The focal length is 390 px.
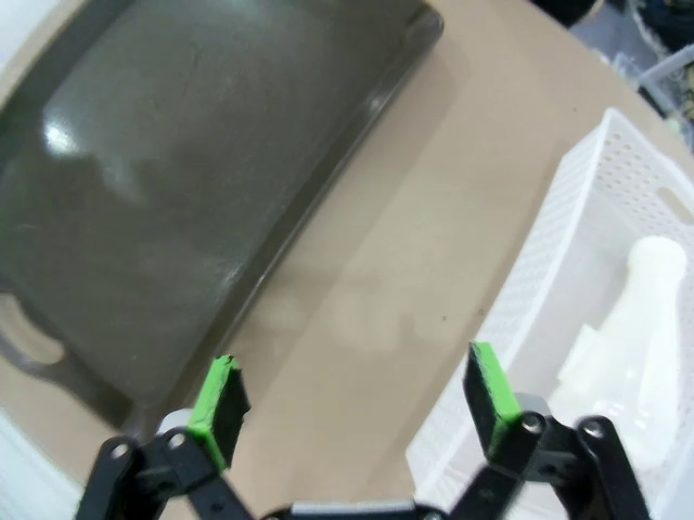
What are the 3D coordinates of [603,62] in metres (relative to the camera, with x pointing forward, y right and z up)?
(0.304, 0.264, 0.213)

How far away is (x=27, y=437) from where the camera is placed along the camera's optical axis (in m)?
0.221

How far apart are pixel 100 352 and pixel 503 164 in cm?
32.8

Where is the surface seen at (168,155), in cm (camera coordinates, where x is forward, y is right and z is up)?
(24.9, -12.6, 7.9)

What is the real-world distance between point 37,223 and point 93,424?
0.521 ft

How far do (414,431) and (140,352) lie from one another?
19.7 cm

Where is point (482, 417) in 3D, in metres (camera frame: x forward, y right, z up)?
(0.109, 0.041, -0.046)

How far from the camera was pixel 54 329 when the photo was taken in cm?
23.1

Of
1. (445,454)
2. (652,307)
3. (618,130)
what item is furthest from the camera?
(652,307)

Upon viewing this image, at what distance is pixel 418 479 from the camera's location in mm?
203

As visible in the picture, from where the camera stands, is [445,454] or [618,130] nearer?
[445,454]

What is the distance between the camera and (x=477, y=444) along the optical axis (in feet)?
0.833

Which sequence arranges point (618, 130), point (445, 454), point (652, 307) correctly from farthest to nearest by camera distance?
1. point (652, 307)
2. point (618, 130)
3. point (445, 454)

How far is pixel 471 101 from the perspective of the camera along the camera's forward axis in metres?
0.279

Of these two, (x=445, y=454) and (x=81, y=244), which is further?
(x=81, y=244)

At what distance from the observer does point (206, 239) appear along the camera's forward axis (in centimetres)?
24.8

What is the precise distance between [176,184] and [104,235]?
0.212ft

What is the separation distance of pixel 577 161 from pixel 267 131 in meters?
0.219

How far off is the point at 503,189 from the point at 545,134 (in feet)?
0.232

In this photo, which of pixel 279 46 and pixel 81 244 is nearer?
pixel 81 244

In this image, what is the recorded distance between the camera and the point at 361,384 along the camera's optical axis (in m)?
0.252

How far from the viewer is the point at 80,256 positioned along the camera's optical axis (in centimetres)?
23.8

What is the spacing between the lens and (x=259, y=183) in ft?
0.833
